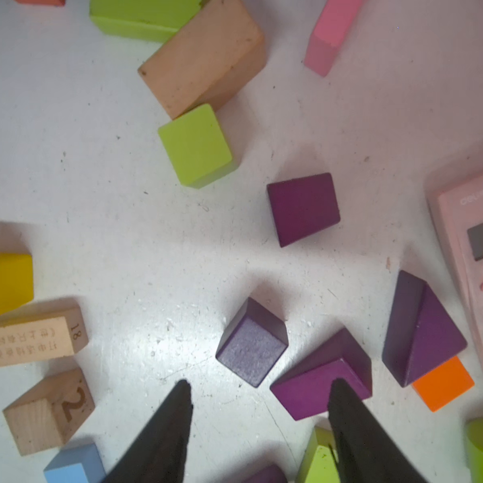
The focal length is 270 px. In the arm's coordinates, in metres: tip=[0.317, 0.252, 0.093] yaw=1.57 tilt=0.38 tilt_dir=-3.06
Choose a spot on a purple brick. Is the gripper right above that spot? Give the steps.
Purple brick: pixel (303, 198)
Where the gripper would land: (264, 331)
Error right in the image ≈ 0.020 m
Error up in the image ≈ 0.067 m
Image right, in the arm's axes = (cos(yaw), sin(yaw)) = (cos(1.57), sin(1.57)) = (0.001, 1.000)
Image up, in the arm's axes = (-sin(yaw), cos(yaw)) = (-1.000, 0.001)
Move = error right × image right + error up × image up = 0.020 × (0.001, 1.000) + 0.067 × (-1.000, 0.001) = (-0.067, 0.020) m
New position = tip + move = (0.317, 0.252) + (-0.067, 0.020) = (0.250, 0.272) m
Length of the move = √((-0.067)² + 0.020²) = 0.070 m
Lined up (within 0.02 m)? 0.070 ≥ 0.02, so no
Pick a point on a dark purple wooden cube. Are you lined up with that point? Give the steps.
Dark purple wooden cube: pixel (254, 339)
Where the gripper would land: (264, 331)
Error right in the image ≈ -0.005 m
Error up in the image ≈ -0.005 m
Image right, in the arm's axes = (cos(yaw), sin(yaw)) = (cos(1.57), sin(1.57)) = (0.001, 1.000)
Image up, in the arm's axes = (-sin(yaw), cos(yaw)) = (-1.000, 0.001)
Move = error right × image right + error up × image up = -0.005 × (0.001, 1.000) + (-0.005) × (-1.000, 0.001) = (0.005, -0.005) m
New position = tip + move = (0.317, 0.252) + (0.005, -0.005) = (0.322, 0.247) m
Length of the move = √(0.005² + (-0.005)²) = 0.007 m
Lined up (within 0.02 m)? 0.007 < 0.02, so yes
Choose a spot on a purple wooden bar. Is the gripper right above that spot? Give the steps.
Purple wooden bar: pixel (424, 337)
Where the gripper would land: (264, 331)
Error right in the image ≈ 0.087 m
Error up in the image ≈ -0.002 m
Image right, in the arm's axes = (cos(yaw), sin(yaw)) = (cos(1.57), sin(1.57)) = (0.001, 1.000)
Image up, in the arm's axes = (-sin(yaw), cos(yaw)) = (-1.000, 0.001)
Move = error right × image right + error up × image up = 0.087 × (0.001, 1.000) + (-0.002) × (-1.000, 0.001) = (0.002, 0.087) m
New position = tip + move = (0.317, 0.252) + (0.002, 0.087) = (0.319, 0.339) m
Length of the move = √(0.002² + 0.087²) = 0.087 m
Lined up (within 0.02 m)? 0.087 ≥ 0.02, so no
